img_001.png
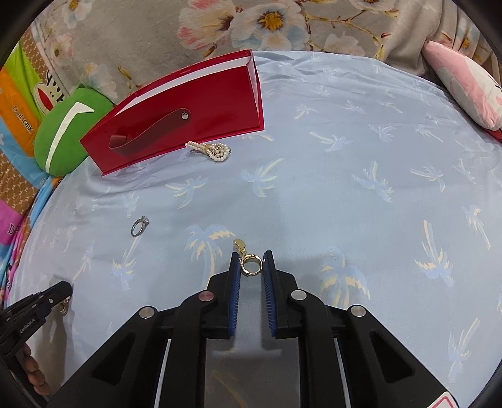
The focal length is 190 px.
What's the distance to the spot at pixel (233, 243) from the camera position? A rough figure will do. 14cm
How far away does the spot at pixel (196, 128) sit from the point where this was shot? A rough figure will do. 25cm
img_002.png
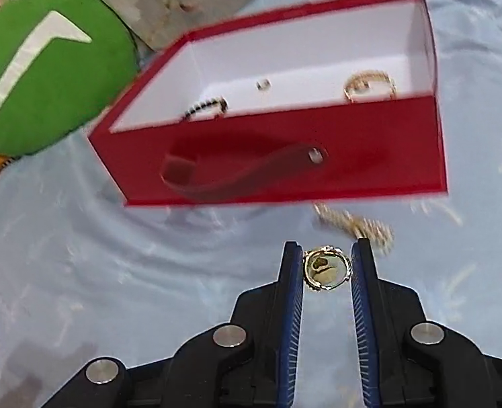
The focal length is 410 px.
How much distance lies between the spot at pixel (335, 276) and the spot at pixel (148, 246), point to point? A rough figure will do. 28cm
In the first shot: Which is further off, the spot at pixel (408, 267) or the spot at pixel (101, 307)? the spot at pixel (101, 307)
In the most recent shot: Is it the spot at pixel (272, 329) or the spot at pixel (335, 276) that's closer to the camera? the spot at pixel (272, 329)
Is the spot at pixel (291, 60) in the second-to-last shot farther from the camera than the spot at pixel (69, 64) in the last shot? nope
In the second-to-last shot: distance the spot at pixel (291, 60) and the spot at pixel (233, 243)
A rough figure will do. 48cm
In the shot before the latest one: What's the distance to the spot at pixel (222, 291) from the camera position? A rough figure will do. 8cm
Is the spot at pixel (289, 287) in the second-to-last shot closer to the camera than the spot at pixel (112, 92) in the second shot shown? yep
